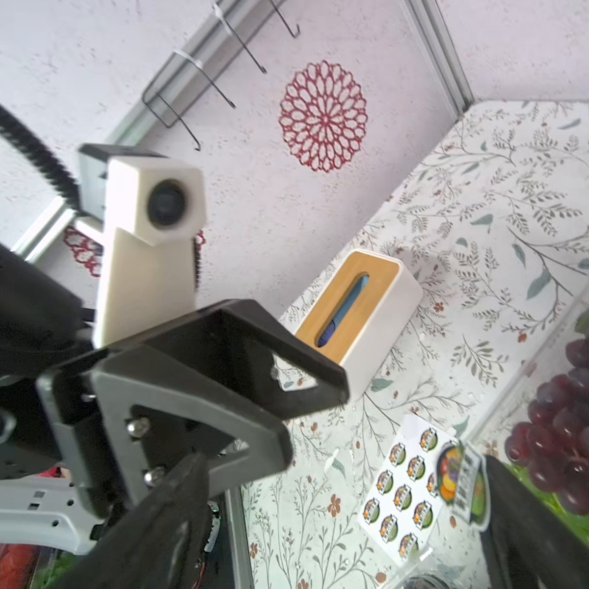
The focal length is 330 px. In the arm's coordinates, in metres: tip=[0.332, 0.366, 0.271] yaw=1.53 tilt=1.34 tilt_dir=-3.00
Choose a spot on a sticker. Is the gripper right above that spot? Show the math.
Sticker: pixel (372, 508)
Spot straight below the gripper: (560, 588)
Offset right in the picture: about -0.152 m
Offset up in the picture: about 0.069 m
Picture right, in the arm's axes = (cos(yaw), sin(yaw)) = (cos(1.53), sin(1.53)) = (0.041, 0.999)
Picture up, in the arm's axes = (-sin(yaw), cos(yaw)) = (-0.999, 0.041)
Move = offset right * picture right + offset up * picture up = -0.152 * (0.041, 0.999) + 0.069 * (-0.999, 0.041) = (-0.075, -0.149) m
New position = tip + move = (0.332, 0.366) + (-0.075, -0.149) = (0.257, 0.217) m
Length of the move = sqrt((-0.075)^2 + (-0.149)^2) = 0.167 m
Lined up (within 0.02 m)? 0.167 >= 0.02, so no
